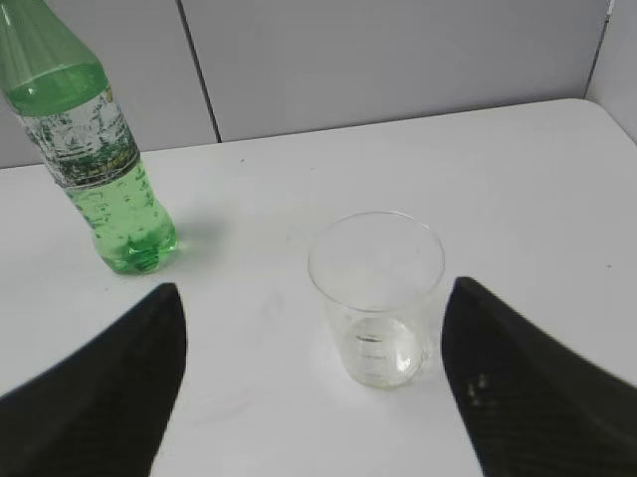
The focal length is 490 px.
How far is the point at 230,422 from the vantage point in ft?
0.97

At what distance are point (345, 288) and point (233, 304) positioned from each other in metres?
0.08

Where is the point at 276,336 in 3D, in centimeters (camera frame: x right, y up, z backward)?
(-3.1, -8.0, -33.6)

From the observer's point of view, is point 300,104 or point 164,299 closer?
point 164,299

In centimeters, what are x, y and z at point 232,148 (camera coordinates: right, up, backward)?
(-9.3, 7.6, -51.3)

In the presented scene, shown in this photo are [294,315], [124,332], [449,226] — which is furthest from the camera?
[449,226]

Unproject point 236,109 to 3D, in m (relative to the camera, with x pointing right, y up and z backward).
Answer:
(-0.087, 0.114, -0.503)

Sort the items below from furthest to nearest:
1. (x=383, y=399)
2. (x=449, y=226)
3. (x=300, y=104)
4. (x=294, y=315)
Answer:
(x=300, y=104) → (x=449, y=226) → (x=294, y=315) → (x=383, y=399)

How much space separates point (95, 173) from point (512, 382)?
0.30 metres

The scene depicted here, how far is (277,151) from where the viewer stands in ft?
1.64

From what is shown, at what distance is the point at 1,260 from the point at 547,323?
1.433 feet

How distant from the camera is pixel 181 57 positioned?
463 mm

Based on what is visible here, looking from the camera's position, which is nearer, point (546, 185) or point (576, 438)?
point (576, 438)

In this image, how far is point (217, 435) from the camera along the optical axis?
0.29 m

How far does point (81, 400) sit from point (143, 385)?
24 mm

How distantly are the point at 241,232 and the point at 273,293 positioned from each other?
7.7 cm

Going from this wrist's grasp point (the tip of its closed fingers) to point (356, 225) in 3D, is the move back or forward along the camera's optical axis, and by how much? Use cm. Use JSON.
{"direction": "forward", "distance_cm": 17.9}

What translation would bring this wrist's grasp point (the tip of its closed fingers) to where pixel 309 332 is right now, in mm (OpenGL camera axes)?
(-7, -52, -215)

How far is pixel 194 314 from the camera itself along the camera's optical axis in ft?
1.18

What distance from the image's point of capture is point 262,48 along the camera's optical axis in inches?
18.10

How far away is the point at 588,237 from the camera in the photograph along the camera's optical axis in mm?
369

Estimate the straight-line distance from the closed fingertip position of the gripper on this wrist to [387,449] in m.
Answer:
0.19

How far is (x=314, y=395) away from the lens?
0.991ft

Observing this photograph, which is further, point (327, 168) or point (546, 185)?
point (327, 168)

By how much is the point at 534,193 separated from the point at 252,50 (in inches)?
11.17

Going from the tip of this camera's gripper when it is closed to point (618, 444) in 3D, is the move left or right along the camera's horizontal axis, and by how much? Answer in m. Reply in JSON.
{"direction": "right", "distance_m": 0.037}

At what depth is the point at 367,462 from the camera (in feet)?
0.89
